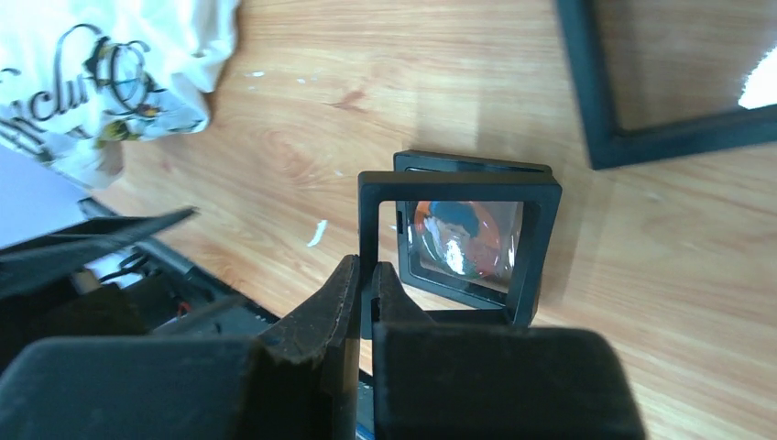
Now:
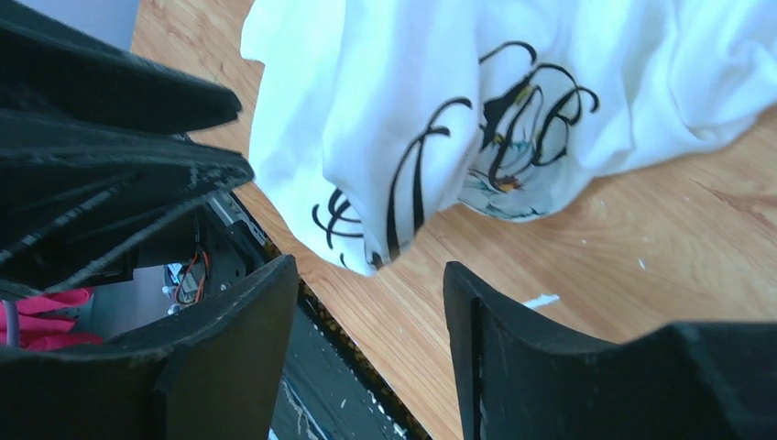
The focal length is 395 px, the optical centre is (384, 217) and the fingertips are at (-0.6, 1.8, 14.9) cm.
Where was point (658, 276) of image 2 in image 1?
[349, 176]
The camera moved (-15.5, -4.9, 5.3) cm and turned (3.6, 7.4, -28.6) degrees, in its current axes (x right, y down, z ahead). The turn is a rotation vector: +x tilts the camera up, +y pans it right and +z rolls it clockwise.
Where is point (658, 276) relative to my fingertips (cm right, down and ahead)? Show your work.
Same point in image 1: (349, 176)
Lens distortion: small
Without the rotation = (349, 176) rotated by (-3.6, -7.4, 28.6) degrees = (317, 175)
Parallax in x = 317 - 658 = -341 px
Pixels from centre = 317 - 384 = -67 px
Depth = (focal length * move right - pixels from centre * move ahead) / parallax = (395 * (-15.5) - (-67) * 5.3) / (-341) = (-6122.5 - (-355.1)) / (-341) = -5767.4 / (-341) = 16.9 cm
Right of the camera ≈ 11.9 cm
Down from the camera ≈ 2.5 cm
From the fingertips = (right, down, depth) - fingertips = (11.9, 2.5, 16.9) - (-0.6, 1.8, 14.9) = (12.5, 0.7, 2.0) cm
Would the fingertips close on that exact spot? no
